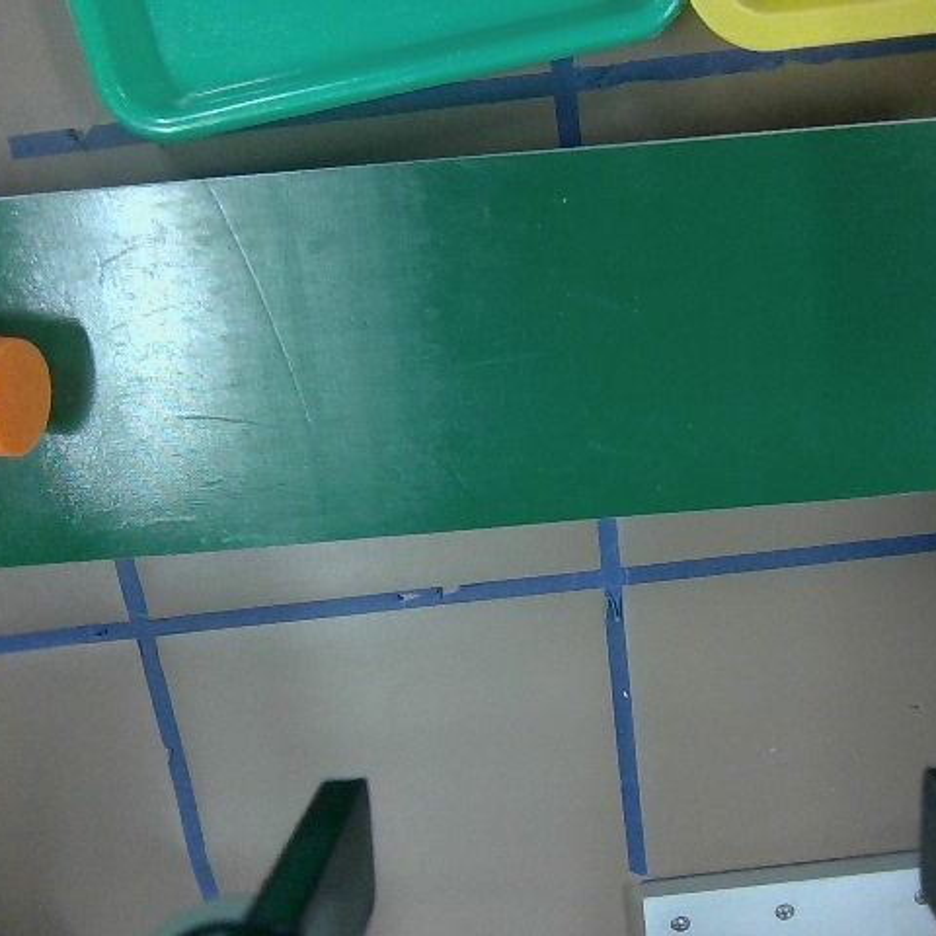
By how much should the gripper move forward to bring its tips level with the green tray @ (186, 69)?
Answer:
About 25.7 centimeters.
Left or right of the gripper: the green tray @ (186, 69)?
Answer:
Easy: left.
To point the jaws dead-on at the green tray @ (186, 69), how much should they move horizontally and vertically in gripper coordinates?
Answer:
The gripper should go 18.1 centimeters left and 20.4 centimeters up.
